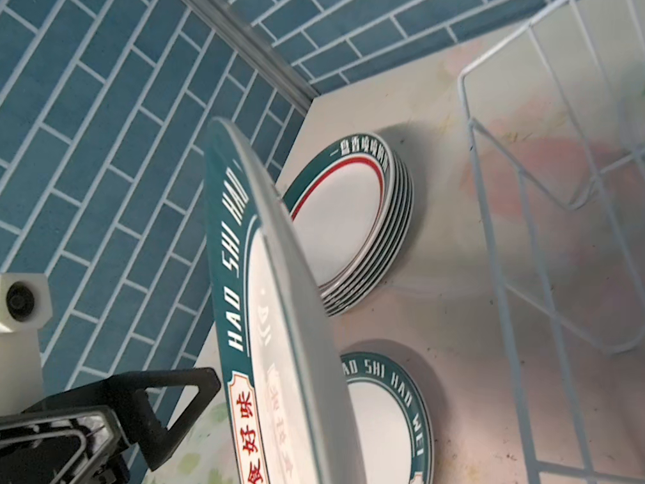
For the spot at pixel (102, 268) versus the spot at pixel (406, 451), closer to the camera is the spot at pixel (406, 451).
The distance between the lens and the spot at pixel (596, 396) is 0.245m.
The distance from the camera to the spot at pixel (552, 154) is 0.359m.
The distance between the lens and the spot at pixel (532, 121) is 0.392m.
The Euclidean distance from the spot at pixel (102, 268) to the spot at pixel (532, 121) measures 0.575m.
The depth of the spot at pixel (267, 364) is 0.172m.
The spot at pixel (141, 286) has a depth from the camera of 0.673m.
